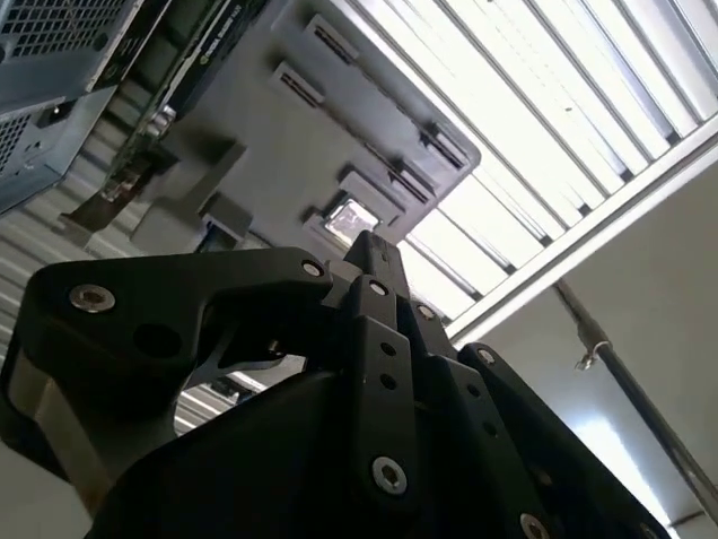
the spot at pixel column 668, row 446 depth value (mm) ... 422
the spot at pixel column 668, row 446 to the spot at pixel column 124, row 105 dist (mm) ... 561
the spot at pixel column 155, row 110 to the spot at pixel column 434, row 220 dist (mm) ... 225
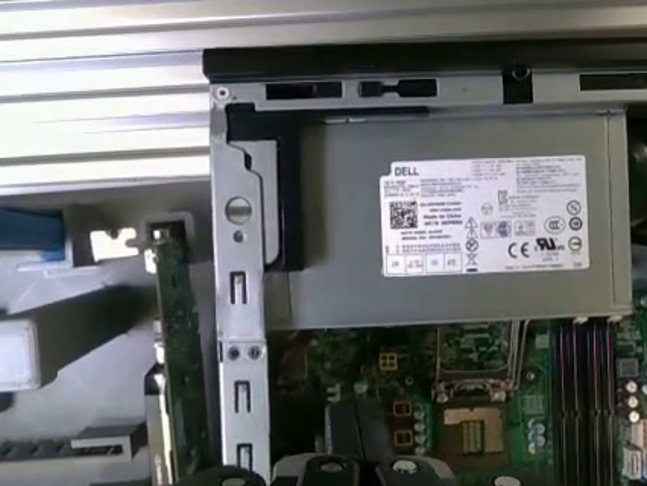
the spot at pixel column 97, row 192 depth value (mm) ... 371
the spot at pixel column 521, row 158 to the spot at pixel column 100, row 145 dist (mm) ... 264
the spot at pixel column 97, row 192 to the spot at pixel column 559, row 207 dist (mm) ... 272
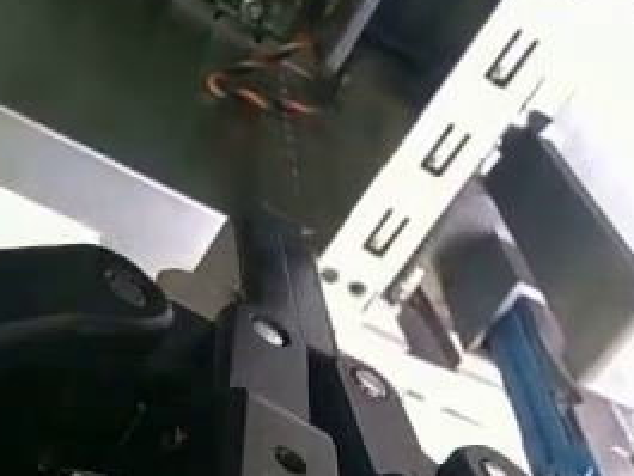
the spot at pixel column 96, row 211 depth value (mm) ... 216
the spot at pixel column 132, row 293 to the spot at pixel column 269, row 226 dist (mm) ... 49
the spot at pixel column 345, row 87 to the spot at pixel column 285, row 374 dist (mm) ... 181
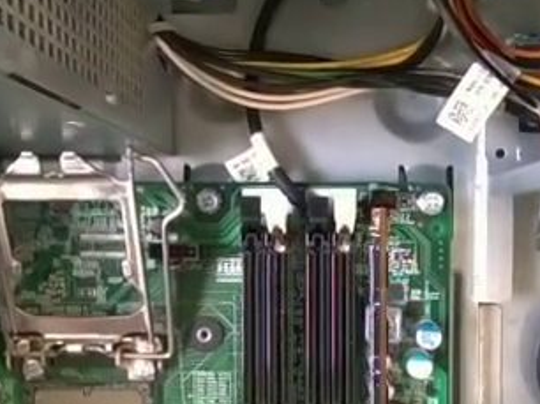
the spot at pixel column 247, row 350 depth value (mm) ... 221
the spot at pixel column 247, row 350 to the spot at pixel column 226, row 392 dist (mm) ... 17
the spot at pixel column 159, row 14 to the spot at pixel column 323, row 52 dist (mm) ... 54
